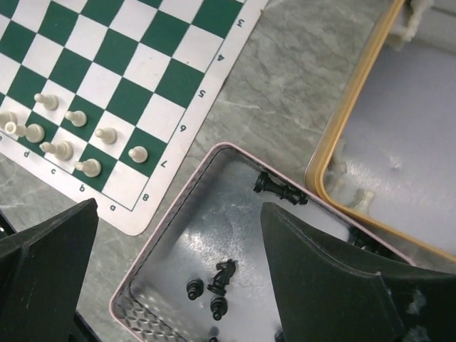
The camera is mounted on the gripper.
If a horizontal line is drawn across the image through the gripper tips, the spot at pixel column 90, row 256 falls below it.
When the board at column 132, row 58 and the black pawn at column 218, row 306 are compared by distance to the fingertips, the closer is the black pawn.
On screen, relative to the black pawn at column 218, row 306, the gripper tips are higher.
